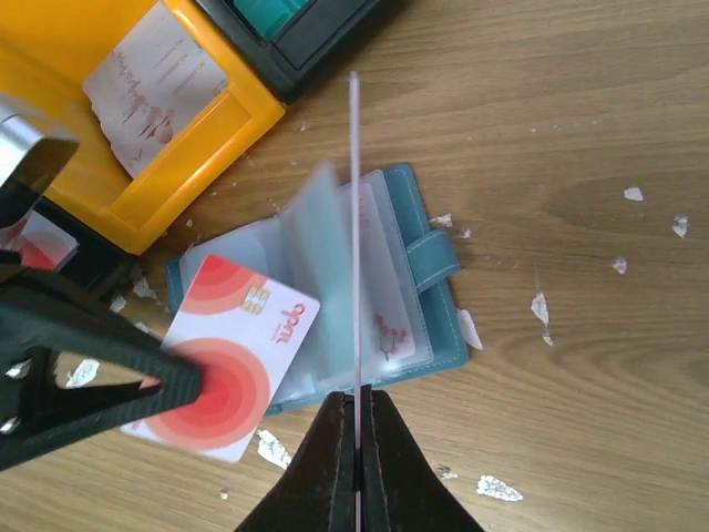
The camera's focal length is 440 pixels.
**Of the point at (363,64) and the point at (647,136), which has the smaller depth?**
the point at (647,136)

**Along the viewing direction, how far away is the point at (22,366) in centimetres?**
15.3 cm

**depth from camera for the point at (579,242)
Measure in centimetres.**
18.7 cm

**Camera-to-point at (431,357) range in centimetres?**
18.8 cm

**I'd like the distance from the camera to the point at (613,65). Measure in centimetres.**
19.4 cm

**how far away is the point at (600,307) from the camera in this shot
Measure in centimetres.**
18.0 cm

